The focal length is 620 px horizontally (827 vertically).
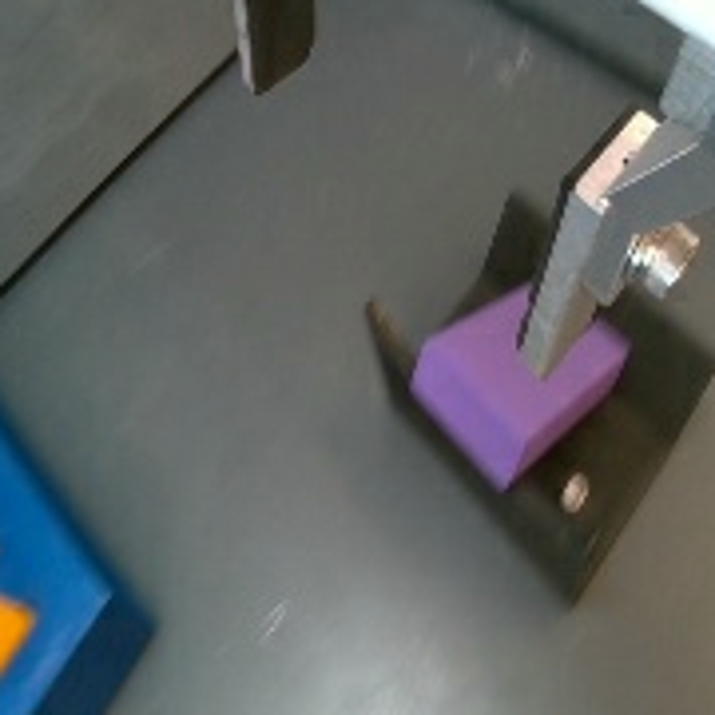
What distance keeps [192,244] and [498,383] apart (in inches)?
9.51

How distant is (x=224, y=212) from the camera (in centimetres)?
42.1

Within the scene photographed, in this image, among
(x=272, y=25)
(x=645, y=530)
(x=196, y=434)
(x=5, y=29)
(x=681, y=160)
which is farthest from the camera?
(x=5, y=29)

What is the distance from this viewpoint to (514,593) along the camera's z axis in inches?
11.72

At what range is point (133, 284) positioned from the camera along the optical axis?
16.33 inches

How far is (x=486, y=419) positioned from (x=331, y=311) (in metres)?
0.15

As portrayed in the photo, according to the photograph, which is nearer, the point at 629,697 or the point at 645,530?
the point at 629,697

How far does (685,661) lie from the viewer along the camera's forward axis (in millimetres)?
273

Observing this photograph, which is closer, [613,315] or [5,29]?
[613,315]

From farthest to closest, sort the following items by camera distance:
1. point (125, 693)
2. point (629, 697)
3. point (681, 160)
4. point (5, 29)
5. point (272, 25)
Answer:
point (5, 29) > point (125, 693) > point (629, 697) > point (272, 25) > point (681, 160)

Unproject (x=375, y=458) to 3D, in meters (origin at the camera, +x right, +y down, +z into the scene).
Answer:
(0.009, 0.040, 0.335)

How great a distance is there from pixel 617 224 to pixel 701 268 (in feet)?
0.91

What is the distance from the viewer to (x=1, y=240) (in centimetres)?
42.6

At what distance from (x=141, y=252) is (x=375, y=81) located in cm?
18.7

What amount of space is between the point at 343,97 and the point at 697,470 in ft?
0.94

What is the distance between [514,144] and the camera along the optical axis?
1.287ft

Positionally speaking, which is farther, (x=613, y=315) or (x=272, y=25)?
(x=613, y=315)

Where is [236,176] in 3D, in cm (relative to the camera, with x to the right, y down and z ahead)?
(-8.5, -9.5, 43.1)

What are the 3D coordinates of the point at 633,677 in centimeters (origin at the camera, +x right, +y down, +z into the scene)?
(12.0, 10.4, 27.5)

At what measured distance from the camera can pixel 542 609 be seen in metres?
0.29

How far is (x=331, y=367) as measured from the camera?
0.36 meters

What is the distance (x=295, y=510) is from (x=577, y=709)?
15.1 centimetres

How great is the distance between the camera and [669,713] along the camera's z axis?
0.879ft
